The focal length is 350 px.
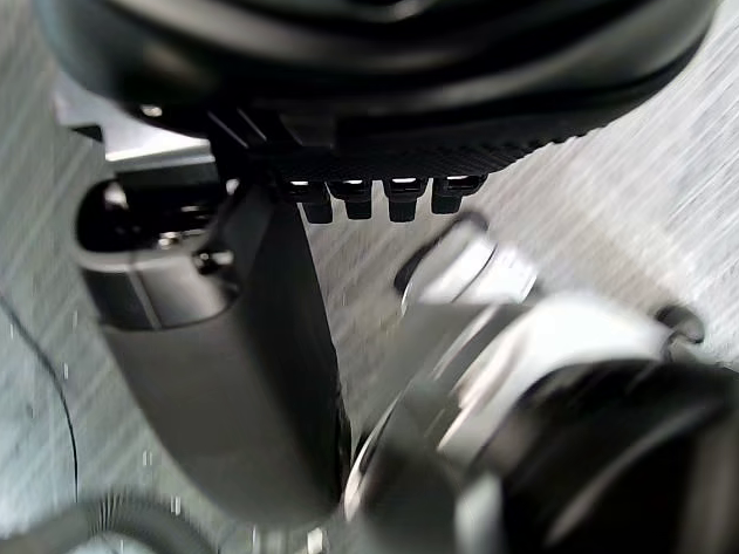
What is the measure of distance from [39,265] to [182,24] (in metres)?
0.847

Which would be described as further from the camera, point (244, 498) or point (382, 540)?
point (382, 540)

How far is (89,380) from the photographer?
68.2 centimetres

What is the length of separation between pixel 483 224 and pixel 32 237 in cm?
79.1

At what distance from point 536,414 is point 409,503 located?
0.167 feet

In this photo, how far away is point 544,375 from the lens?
130 mm

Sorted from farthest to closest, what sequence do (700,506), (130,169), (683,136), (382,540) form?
(683,136)
(382,540)
(700,506)
(130,169)

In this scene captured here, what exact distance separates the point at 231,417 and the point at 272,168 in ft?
0.136

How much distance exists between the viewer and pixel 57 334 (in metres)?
0.671

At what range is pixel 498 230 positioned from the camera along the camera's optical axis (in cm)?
55.1

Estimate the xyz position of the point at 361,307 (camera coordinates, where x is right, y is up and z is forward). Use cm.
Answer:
(-1.5, -5.2, 59.8)

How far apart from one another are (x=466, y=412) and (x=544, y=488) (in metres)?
0.036

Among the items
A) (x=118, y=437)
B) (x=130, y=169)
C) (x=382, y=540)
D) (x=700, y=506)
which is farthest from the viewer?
(x=118, y=437)

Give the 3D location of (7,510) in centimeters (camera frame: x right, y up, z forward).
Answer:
(-83.9, -54.0, 79.1)

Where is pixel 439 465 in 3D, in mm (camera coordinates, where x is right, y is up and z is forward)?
(23, -61, 114)

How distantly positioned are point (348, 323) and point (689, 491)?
0.536 meters

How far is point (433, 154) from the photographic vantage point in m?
0.064

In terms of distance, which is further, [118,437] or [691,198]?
[118,437]

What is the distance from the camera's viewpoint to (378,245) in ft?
1.877

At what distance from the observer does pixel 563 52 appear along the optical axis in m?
0.043

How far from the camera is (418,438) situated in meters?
0.130

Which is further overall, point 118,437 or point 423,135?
point 118,437

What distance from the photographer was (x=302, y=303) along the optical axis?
65 mm
